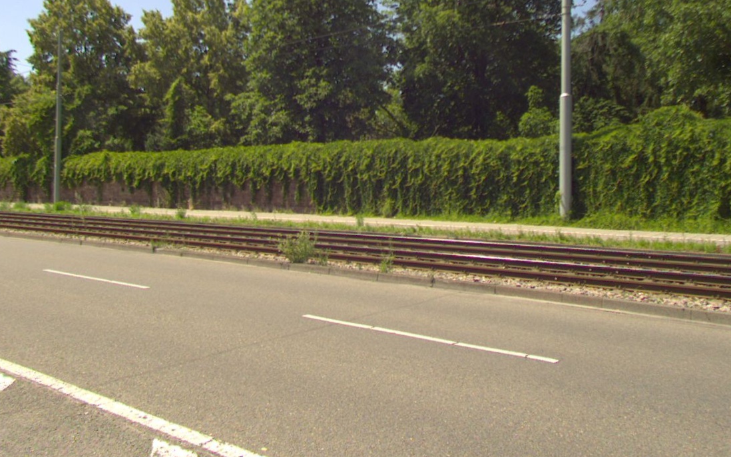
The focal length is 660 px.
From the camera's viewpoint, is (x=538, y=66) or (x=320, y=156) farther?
(x=538, y=66)

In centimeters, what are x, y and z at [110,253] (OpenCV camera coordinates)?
(-565, 54, 1446)

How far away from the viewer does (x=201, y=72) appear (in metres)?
42.5

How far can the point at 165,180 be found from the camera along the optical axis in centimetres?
3362

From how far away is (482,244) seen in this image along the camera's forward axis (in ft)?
56.0

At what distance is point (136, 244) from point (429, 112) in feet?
57.0

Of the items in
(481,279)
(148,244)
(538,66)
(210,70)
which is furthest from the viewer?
(210,70)

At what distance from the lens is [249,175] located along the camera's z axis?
29.8 m

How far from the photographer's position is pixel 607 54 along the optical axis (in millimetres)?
41888

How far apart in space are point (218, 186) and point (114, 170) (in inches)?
334

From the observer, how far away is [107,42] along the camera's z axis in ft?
151

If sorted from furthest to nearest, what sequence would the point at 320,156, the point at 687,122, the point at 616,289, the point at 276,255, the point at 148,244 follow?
1. the point at 320,156
2. the point at 687,122
3. the point at 148,244
4. the point at 276,255
5. the point at 616,289

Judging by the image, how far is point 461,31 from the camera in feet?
97.2

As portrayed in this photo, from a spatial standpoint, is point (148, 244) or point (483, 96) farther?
point (483, 96)

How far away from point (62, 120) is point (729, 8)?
36.4m

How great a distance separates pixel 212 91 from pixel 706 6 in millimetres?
30009

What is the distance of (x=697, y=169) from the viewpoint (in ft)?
62.3

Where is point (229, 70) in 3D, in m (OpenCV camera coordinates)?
(-8.76, -9.81, 41.59)

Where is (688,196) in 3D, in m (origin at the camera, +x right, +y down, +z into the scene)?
(8.97, -0.91, 19.22)

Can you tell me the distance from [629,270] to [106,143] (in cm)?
3775

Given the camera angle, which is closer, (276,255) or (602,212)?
(276,255)

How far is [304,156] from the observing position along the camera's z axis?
91.3ft

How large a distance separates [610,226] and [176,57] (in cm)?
3432
